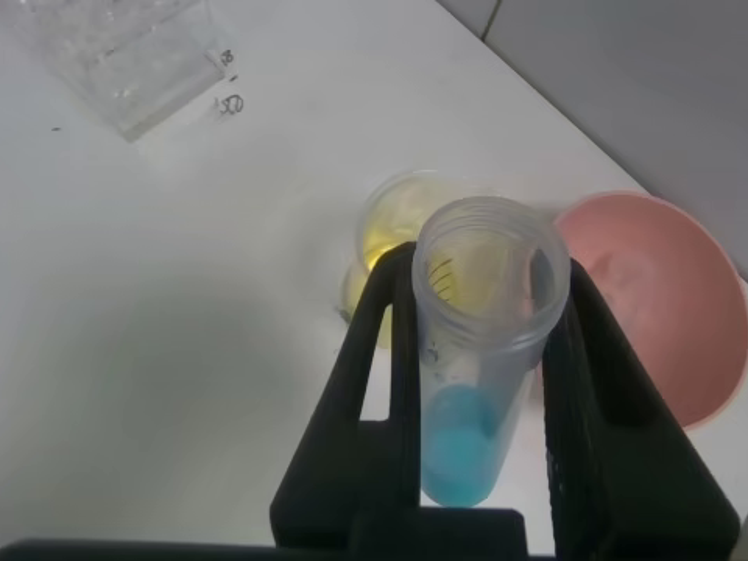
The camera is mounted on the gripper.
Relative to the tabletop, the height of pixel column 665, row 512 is 0.269 metres.
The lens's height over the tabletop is 0.331 metres.
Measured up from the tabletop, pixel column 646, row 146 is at 0.037 metres.
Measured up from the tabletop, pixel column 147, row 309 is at 0.000 metres.
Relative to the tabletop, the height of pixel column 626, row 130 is 0.036 metres.
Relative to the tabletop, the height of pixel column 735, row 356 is 0.069 metres.
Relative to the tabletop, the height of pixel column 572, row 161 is 0.000 metres.
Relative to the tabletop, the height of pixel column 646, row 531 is 0.270 metres.
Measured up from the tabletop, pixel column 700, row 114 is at 0.088 metres.
